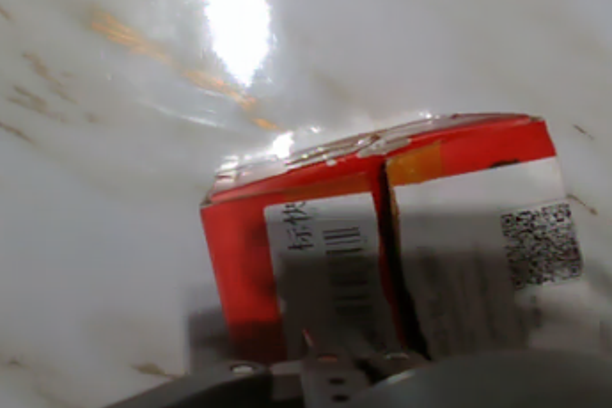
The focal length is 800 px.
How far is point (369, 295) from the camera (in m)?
0.271
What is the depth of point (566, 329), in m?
0.272
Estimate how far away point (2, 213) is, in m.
0.429
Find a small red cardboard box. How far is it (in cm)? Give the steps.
Pixel: (394, 235)
Edges: (210, 250), (573, 229)
Span in pixels = √((573 - 210)² + (250 - 229)²) = 364 px
Actual span ≈ 12.3 cm
Distance from the camera = focal length · actual span / span in pixels = 800 · 12.3 / 364 = 27.0 cm
